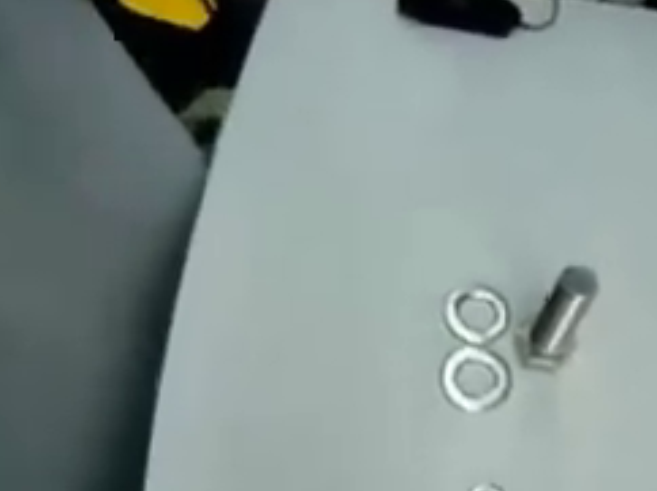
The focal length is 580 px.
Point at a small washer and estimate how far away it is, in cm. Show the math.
Location: (468, 354)
Endpoints: (443, 364), (504, 395)
Size in the image = √((504 - 443)² + (395 - 364)²) = 68 px
Real size ≈ 3.5 cm
Distance = focal length × real size / size in the image = 580 × 3.5 / 68 = 29.9 cm
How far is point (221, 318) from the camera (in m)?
0.303
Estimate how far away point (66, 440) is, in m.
0.238
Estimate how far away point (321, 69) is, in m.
0.439
